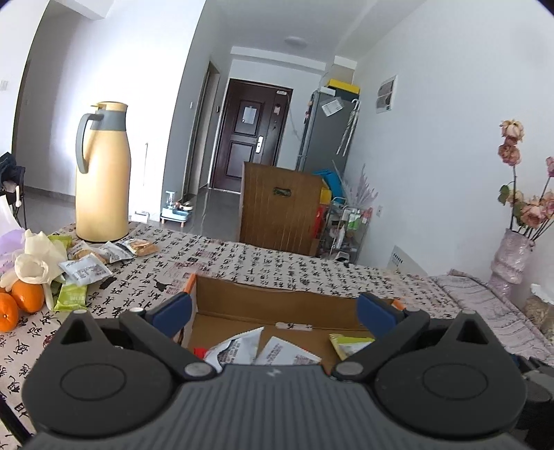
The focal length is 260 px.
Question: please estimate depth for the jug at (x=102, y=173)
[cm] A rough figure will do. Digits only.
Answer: 45

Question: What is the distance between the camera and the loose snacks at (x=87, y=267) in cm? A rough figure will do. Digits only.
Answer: 34

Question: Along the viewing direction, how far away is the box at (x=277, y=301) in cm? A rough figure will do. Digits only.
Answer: 37

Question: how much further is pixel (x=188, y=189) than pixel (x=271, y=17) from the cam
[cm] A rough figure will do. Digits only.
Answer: 124

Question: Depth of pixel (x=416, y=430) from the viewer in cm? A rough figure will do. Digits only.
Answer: 3

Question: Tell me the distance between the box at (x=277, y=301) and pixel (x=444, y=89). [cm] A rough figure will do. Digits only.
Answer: 159

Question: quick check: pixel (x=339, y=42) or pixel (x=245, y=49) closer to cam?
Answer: pixel (x=339, y=42)

